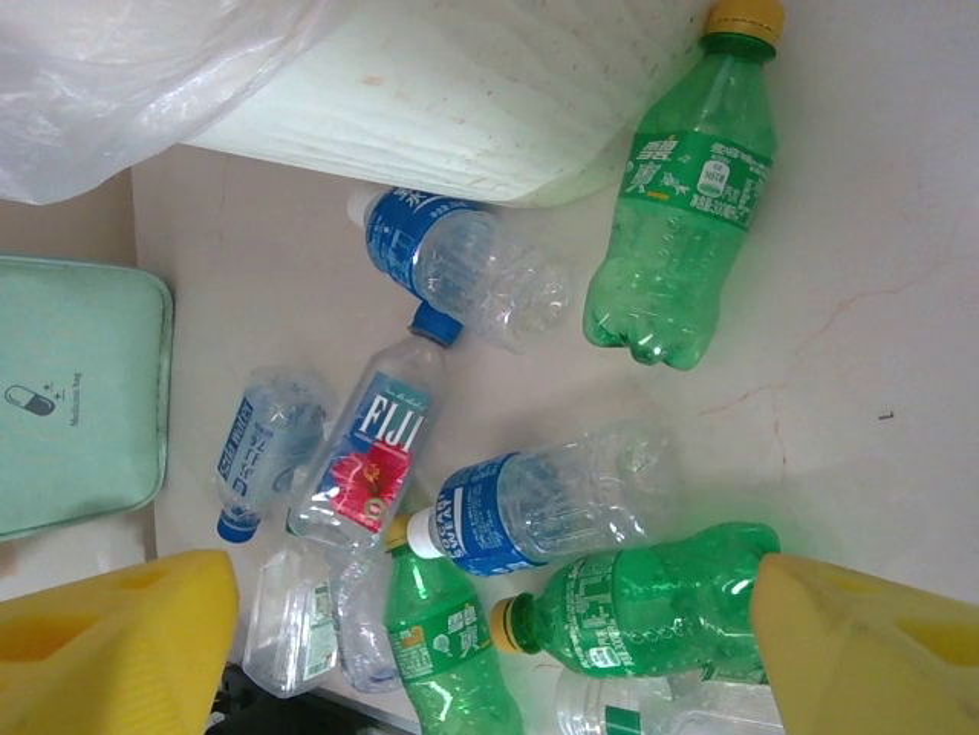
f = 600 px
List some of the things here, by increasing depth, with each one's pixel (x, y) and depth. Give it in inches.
1. clear plastic bag: [91, 91], 5.0 in
2. green plastic bottle: [696, 175], 9.7 in
3. green plastic bottle: [660, 610], 10.5 in
4. clear plastic bottle: [617, 484], 10.7 in
5. clear bottle blue label: [471, 532], 12.4 in
6. clear plastic bottle: [456, 256], 12.7 in
7. clear bottle blue label: [400, 221], 13.5 in
8. green plastic bottle: [435, 620], 13.7 in
9. clear plastic bottle: [358, 481], 13.7 in
10. clear bottle blue label: [366, 475], 13.8 in
11. clear plastic bottle: [367, 662], 15.6 in
12. clear plastic bottle: [291, 646], 17.2 in
13. clear plastic bottle: [283, 415], 17.7 in
14. clear bottle blue label: [257, 457], 17.8 in
15. mint green medicine bag: [86, 348], 22.2 in

